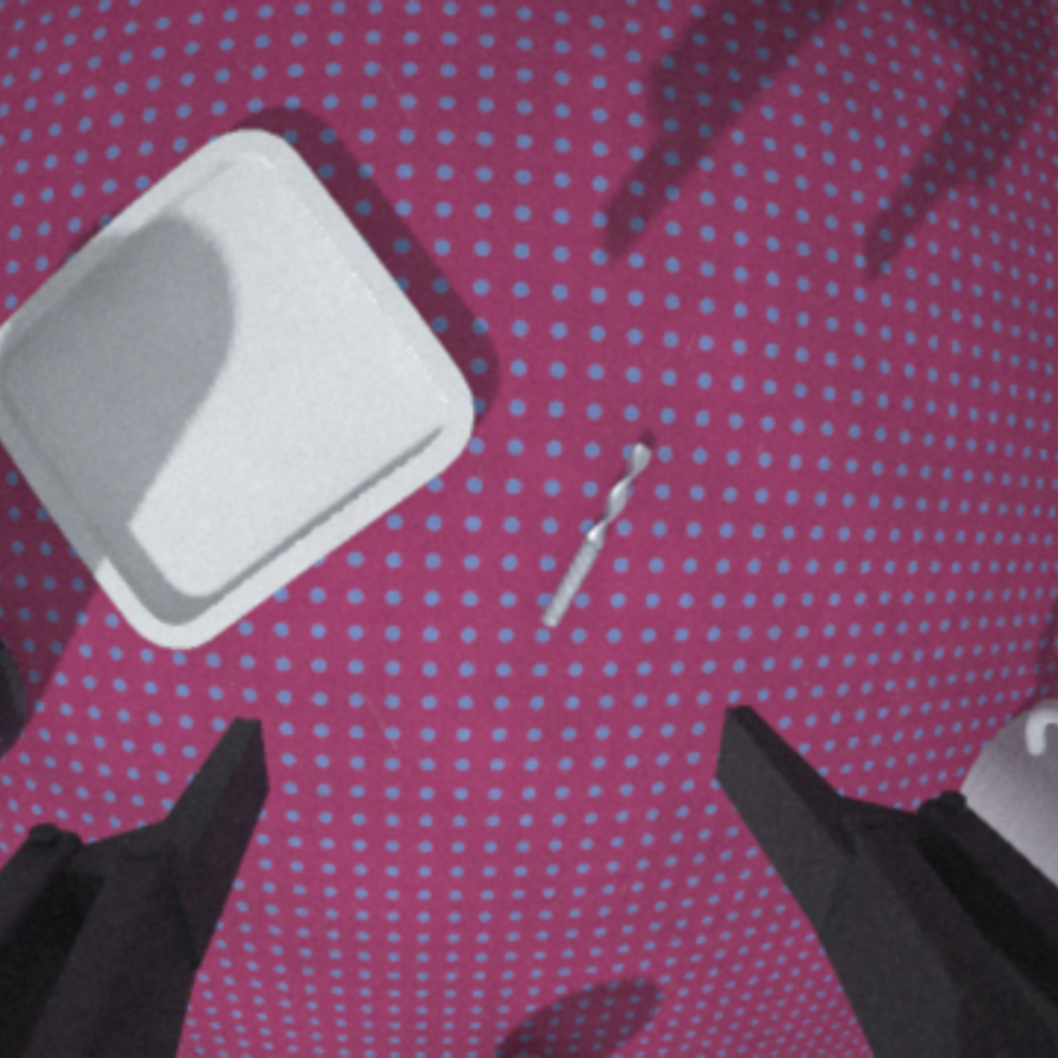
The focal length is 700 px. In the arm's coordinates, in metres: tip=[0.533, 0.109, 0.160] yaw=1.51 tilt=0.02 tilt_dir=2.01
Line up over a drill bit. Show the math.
Drill bit: at (595, 539)
Going straight down, the gripper lands at: (464, 593)
Offset right in the image ≈ 0.040 m
Offset up in the image ≈ 0.018 m
Image right, in the arm's axes = (cos(yaw), sin(yaw)) = (cos(1.51), sin(1.51)) = (0.061, 0.998)
Image up, in the arm's axes = (-sin(yaw), cos(yaw)) = (-0.998, 0.061)
Move = offset right × image right + offset up × image up = 0.040 × (0.061, 0.998) + 0.018 × (-0.998, 0.061) = (-0.016, 0.041) m
New position = tip + move = (0.533, 0.109) + (-0.016, 0.041) = (0.517, 0.150) m
Distance to move = √((-0.016)² + 0.041²) = 0.044 m
Lined up already (within 0.02 m)? 0.044 ≥ 0.02, so no
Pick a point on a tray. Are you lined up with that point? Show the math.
Tray: at (221, 389)
Going straight down, the gripper lands at: (464, 593)
Offset right in the image ≈ -0.074 m
Offset up in the image ≈ 0.067 m
Image right, in the arm's axes = (cos(yaw), sin(yaw)) = (cos(1.51), sin(1.51)) = (0.061, 0.998)
Image up, in the arm's axes = (-sin(yaw), cos(yaw)) = (-0.998, 0.061)
Move = offset right × image right + offset up × image up = -0.074 × (0.061, 0.998) + 0.067 × (-0.998, 0.061) = (-0.071, -0.070) m
New position = tip + move = (0.533, 0.109) + (-0.071, -0.070) = (0.462, 0.039) m
Distance to move = √((-0.071)² + (-0.070)²) = 0.100 m
Lined up (within 0.02 m)? 0.100 ≥ 0.02, so no
